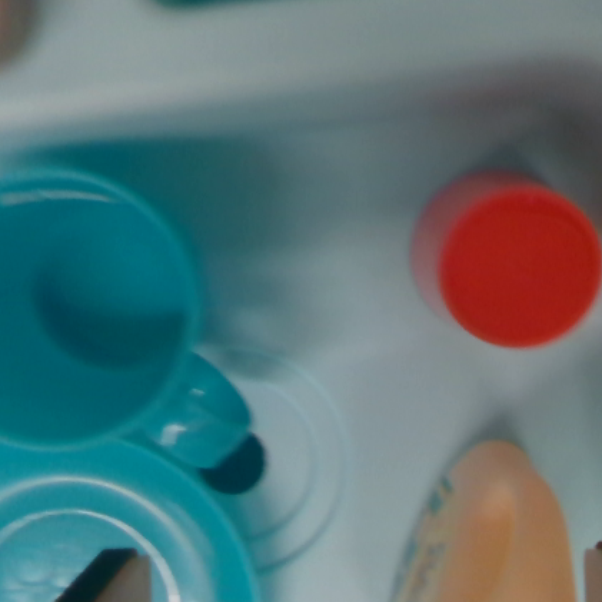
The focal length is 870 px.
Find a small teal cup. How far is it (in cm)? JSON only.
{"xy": [56, 316], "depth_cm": 21.5}
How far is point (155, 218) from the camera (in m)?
0.174
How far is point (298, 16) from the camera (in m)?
0.152
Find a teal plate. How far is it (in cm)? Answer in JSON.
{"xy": [9, 522], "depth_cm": 22.0}
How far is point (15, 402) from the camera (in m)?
0.188
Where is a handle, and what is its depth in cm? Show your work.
Position in the image: (202, 422)
Edges: (171, 396), (240, 441)
Apparent size = sqrt((240 - 171)**2 + (441 - 396)**2) = 82 px
Physical size ~ 1.9 cm
Depth = focal length * physical size / apparent size = 870 * 1.9 / 82 = 20.2 cm
